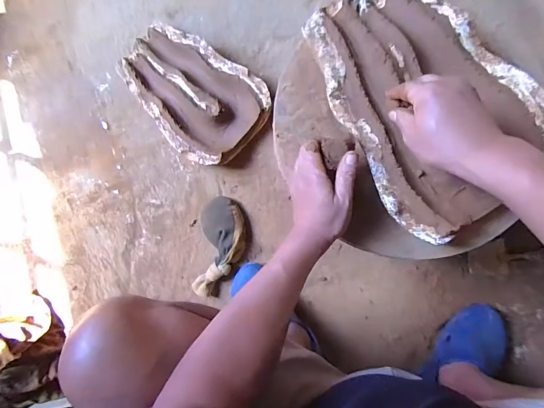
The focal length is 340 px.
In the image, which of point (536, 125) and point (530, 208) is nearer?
point (530, 208)

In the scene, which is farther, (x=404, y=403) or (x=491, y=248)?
(x=491, y=248)

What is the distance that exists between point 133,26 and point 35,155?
1.303 feet

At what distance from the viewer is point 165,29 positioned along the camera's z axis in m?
0.783

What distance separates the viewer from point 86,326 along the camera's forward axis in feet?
1.101

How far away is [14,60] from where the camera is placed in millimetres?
826

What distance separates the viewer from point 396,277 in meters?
0.779

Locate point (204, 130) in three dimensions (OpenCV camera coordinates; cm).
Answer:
(-15.0, -16.4, 75.4)

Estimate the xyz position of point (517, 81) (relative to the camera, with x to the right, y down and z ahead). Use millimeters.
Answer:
(312, -157, 456)

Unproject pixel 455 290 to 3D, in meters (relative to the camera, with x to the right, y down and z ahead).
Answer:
(0.407, 0.193, 0.790)

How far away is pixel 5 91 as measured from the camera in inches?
32.13

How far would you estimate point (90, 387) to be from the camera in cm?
33.2

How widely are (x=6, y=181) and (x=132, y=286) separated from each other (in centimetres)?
40.4

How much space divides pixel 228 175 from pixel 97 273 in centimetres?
38.5

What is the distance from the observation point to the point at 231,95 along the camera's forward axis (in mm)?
770

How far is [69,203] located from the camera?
2.602ft

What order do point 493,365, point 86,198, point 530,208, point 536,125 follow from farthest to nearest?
point 86,198 > point 493,365 > point 536,125 > point 530,208

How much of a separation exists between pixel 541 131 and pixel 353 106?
0.229 meters

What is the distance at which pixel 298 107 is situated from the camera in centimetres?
52.0

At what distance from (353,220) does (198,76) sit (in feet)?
1.609

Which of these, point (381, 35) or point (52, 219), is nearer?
point (381, 35)

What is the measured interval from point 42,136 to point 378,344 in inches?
36.39

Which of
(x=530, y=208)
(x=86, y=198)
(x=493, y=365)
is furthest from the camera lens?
(x=86, y=198)
